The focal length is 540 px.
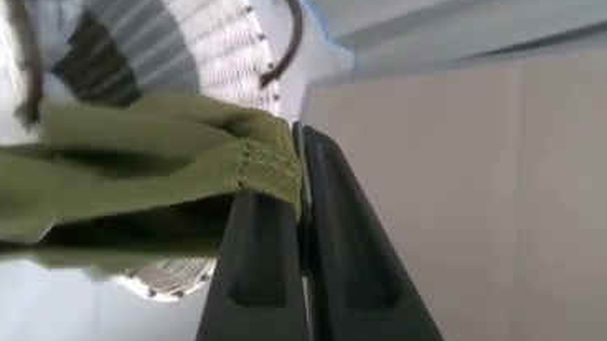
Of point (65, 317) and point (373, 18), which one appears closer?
point (65, 317)

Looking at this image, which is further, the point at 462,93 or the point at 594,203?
the point at 462,93

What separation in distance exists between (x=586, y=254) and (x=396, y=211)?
14.30 inches

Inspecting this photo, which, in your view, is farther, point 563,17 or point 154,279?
point 563,17

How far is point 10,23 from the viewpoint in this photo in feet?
1.402

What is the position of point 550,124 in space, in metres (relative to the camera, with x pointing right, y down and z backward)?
(0.483, -0.093, -1.111)

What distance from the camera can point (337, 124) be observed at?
1.399 meters

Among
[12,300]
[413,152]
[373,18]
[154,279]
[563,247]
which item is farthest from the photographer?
[373,18]

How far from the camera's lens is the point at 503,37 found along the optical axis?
57.25 inches

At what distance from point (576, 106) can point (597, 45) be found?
6.02 inches

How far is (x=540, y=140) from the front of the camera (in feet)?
3.620

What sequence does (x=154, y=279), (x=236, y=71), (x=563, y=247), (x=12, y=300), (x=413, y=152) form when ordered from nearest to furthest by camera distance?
1. (x=154, y=279)
2. (x=236, y=71)
3. (x=12, y=300)
4. (x=563, y=247)
5. (x=413, y=152)

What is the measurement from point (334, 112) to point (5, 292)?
891 mm

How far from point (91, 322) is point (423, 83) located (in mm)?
913

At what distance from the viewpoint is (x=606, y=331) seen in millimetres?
896

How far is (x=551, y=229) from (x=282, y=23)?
854mm

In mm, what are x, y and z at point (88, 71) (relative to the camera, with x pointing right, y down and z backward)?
(-376, -173, -893)

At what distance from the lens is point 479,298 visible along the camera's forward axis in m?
1.014

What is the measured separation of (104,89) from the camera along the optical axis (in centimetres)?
89.7

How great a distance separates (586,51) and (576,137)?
20.6 centimetres

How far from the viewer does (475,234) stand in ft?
3.530

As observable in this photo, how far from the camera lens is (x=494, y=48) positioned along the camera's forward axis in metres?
1.505

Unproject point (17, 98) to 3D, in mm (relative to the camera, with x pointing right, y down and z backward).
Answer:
(-256, -65, -450)
